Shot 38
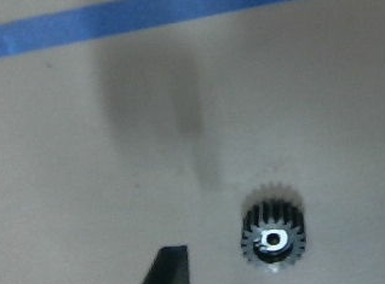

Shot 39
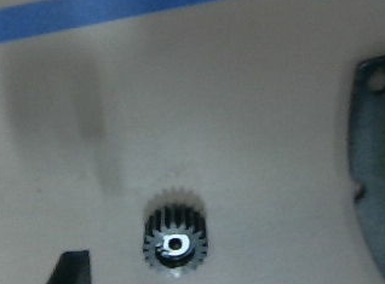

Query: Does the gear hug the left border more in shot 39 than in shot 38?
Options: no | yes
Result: yes
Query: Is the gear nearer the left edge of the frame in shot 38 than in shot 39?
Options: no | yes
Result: no
